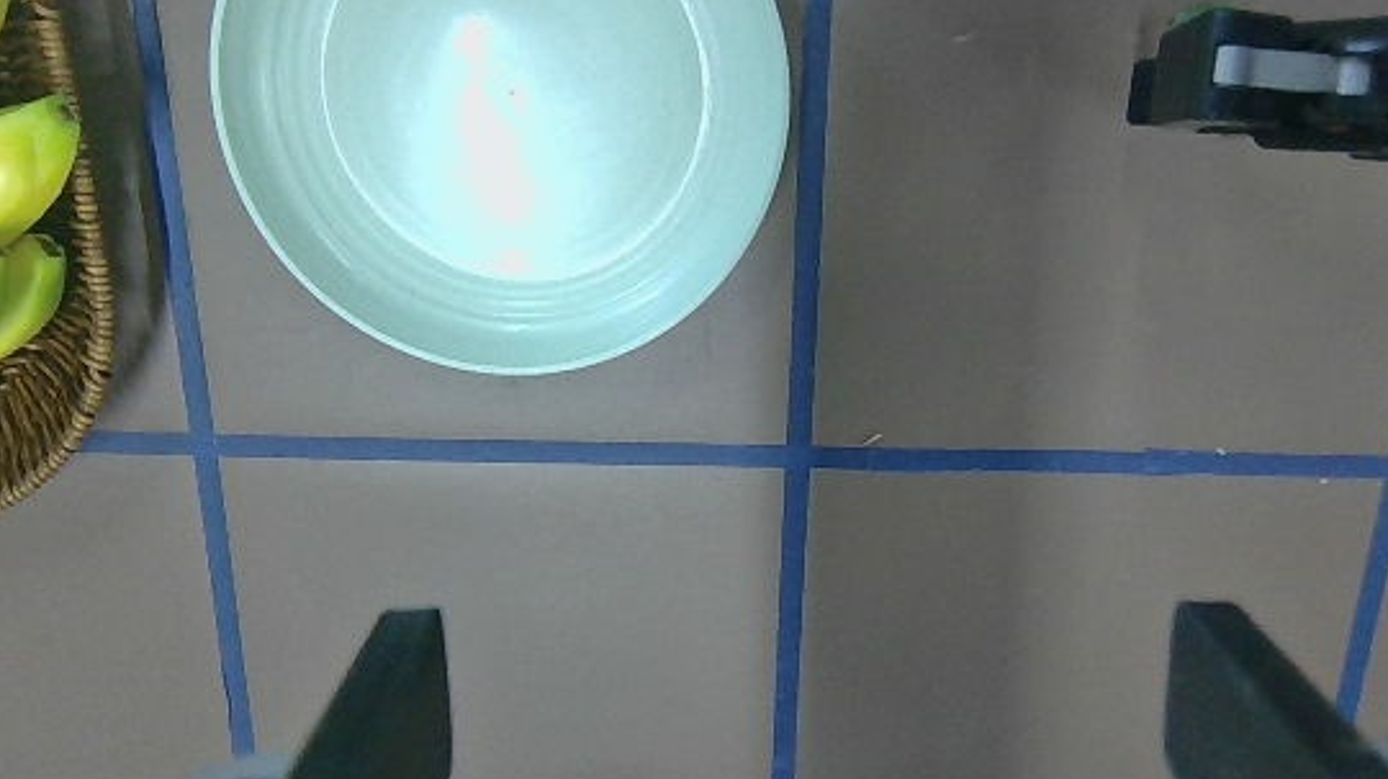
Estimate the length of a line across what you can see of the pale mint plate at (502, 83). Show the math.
Real size: about 19.6 cm
Edge pixels: (212, 79), (787, 79)
Apparent size = 787 - 212 = 575 px
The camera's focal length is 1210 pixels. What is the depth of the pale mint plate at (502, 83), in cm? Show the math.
Depth = focal length * real size / apparent size = 1210 * 19.6 / 575 = 41.2 cm
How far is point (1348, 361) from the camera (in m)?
0.463
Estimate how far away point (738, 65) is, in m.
0.415
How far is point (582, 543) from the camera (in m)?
0.497
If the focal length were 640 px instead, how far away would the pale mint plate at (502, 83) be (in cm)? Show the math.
Depth = focal length * real size / apparent size = 640 * 19.6 / 575 = 21.8 cm
